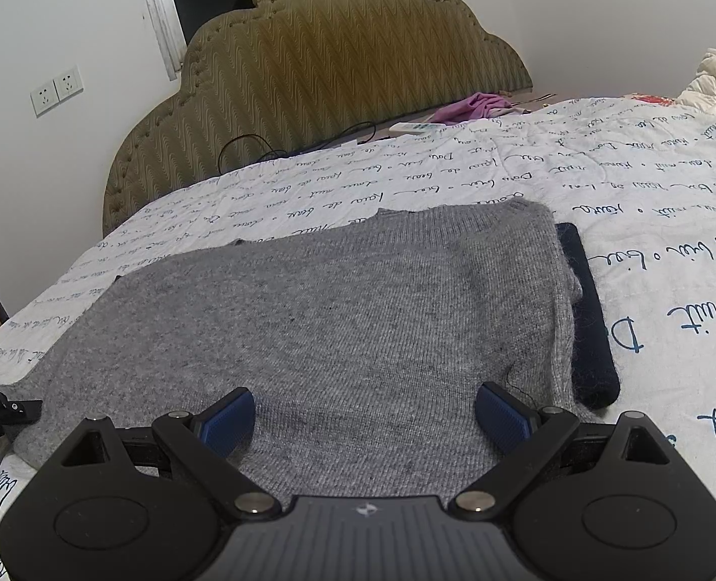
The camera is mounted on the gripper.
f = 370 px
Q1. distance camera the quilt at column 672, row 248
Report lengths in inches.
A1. Around 6.9 in.

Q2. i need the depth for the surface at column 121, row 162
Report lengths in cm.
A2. It's about 88.5 cm away.

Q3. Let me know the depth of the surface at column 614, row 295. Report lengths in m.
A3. Roughly 0.163 m.

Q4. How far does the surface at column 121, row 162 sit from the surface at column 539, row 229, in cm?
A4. That's roughly 110.7 cm.

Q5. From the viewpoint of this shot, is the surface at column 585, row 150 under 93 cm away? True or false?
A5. true

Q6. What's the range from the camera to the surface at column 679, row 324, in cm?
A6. Its depth is about 12.8 cm.

